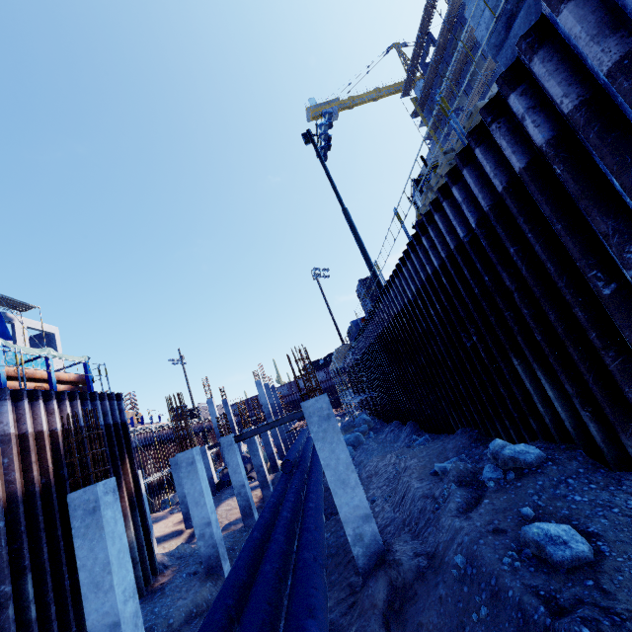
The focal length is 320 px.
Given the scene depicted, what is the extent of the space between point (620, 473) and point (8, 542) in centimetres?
1238

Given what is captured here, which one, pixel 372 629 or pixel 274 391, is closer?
pixel 372 629

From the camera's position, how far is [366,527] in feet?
20.2

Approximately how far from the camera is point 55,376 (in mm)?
11336

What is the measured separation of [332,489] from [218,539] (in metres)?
6.98

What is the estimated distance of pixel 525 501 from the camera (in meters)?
5.02

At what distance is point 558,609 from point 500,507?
1855mm

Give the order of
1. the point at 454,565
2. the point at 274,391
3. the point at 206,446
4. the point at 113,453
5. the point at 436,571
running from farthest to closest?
the point at 274,391, the point at 206,446, the point at 113,453, the point at 436,571, the point at 454,565

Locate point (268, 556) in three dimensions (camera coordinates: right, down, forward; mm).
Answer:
(-1067, 5359, 7043)

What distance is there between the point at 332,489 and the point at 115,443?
964 centimetres

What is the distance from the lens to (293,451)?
18781 millimetres

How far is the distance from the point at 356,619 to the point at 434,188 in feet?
31.6

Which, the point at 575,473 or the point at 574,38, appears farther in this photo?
the point at 575,473

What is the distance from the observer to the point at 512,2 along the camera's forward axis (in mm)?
4723

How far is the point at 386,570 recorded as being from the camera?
5.62 meters

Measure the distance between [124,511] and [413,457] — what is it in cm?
1021

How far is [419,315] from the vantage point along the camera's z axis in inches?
409

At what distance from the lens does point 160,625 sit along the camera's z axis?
8.27 meters

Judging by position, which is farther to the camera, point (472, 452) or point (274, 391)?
point (274, 391)

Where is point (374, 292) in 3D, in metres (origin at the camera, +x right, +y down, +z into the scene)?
(3.63, -1.44, 19.55)

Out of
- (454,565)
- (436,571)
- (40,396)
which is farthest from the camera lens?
(40,396)

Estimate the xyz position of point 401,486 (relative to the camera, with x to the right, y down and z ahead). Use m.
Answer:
(2.35, 4.68, 8.68)

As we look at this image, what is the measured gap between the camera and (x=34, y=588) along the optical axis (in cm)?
747
